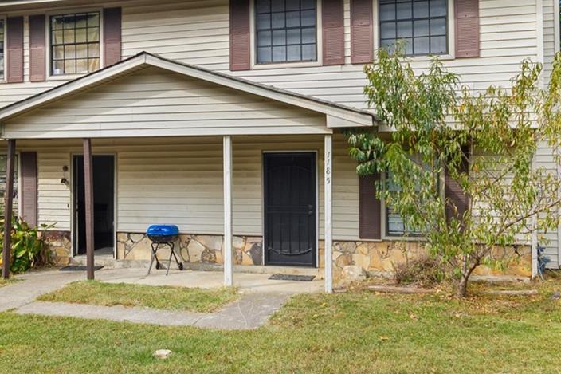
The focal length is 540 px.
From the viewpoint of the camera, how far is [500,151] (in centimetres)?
726

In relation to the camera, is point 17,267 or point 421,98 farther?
point 17,267

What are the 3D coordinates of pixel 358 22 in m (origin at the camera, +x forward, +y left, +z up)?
(8.89, -1.27, 2.69)

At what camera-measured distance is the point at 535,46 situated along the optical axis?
27.4 feet

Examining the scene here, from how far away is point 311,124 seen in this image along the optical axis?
787cm

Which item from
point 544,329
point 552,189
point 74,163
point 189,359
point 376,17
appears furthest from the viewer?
point 74,163

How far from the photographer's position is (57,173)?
10401 mm

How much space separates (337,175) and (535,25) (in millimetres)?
3759

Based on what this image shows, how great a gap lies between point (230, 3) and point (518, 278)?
6.46m

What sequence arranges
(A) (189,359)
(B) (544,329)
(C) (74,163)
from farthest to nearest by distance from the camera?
1. (C) (74,163)
2. (B) (544,329)
3. (A) (189,359)

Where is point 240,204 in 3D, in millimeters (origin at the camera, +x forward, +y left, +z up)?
(9716, 723, -308)

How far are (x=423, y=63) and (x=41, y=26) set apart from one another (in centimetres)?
711

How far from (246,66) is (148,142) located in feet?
7.79

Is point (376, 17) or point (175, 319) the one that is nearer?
point (175, 319)

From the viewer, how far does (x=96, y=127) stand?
8451mm

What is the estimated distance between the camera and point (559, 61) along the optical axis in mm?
7210

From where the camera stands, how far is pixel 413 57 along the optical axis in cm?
878

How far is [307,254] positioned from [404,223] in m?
2.40

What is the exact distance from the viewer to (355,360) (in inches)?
202

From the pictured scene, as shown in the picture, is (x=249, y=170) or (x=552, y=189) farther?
(x=249, y=170)

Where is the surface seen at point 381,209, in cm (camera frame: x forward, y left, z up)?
(917, -165, -36)

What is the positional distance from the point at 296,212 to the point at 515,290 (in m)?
3.59

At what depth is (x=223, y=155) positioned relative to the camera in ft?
29.4
